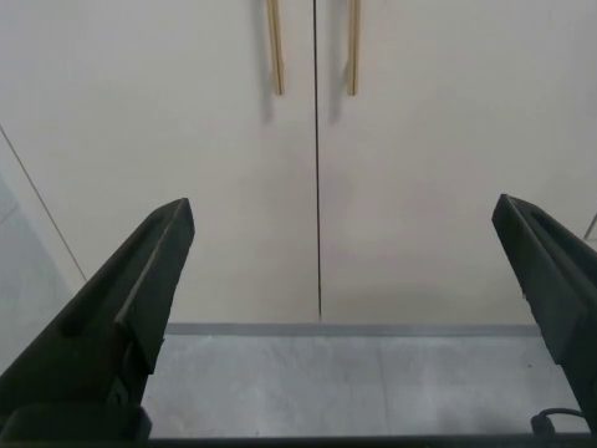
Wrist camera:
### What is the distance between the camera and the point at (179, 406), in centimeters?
About 76.2 cm.

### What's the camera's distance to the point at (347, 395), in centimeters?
About 75.8 cm.

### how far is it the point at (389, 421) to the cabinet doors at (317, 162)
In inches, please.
About 19.7 in.

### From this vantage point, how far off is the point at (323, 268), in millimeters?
About 643 mm.

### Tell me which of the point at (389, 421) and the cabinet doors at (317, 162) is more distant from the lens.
The point at (389, 421).

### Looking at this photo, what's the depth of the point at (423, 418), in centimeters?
About 72.0 cm.

